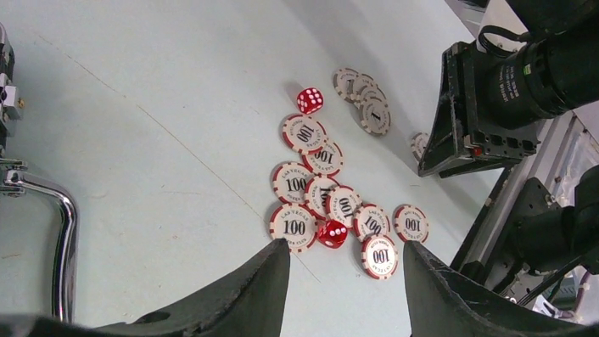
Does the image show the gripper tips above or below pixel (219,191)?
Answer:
Below
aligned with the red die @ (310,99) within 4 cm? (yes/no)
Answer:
No
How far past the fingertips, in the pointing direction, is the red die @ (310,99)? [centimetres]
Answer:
19 cm
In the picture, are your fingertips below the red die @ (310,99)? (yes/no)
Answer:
Yes
